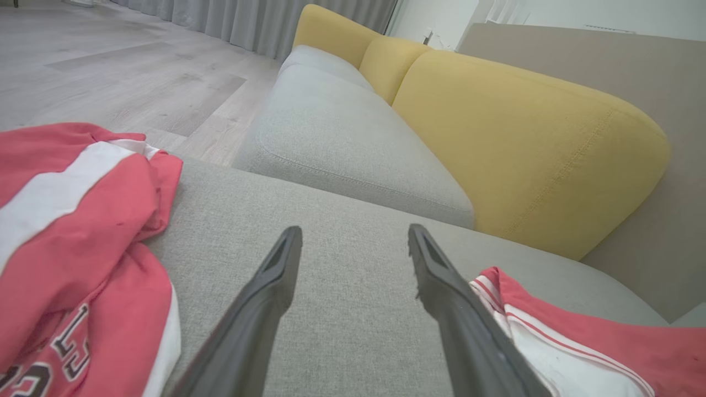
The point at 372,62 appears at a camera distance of 210 centimetres.
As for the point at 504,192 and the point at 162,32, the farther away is the point at 162,32.
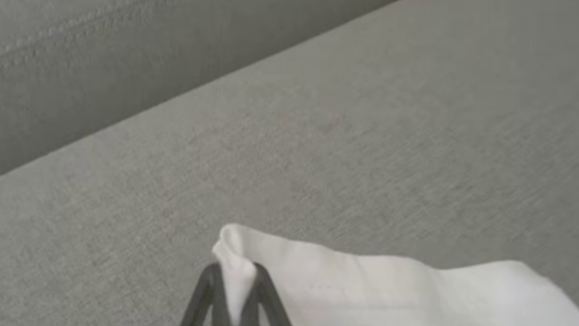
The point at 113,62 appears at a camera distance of 29 centimetres.
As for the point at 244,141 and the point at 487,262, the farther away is the point at 244,141.
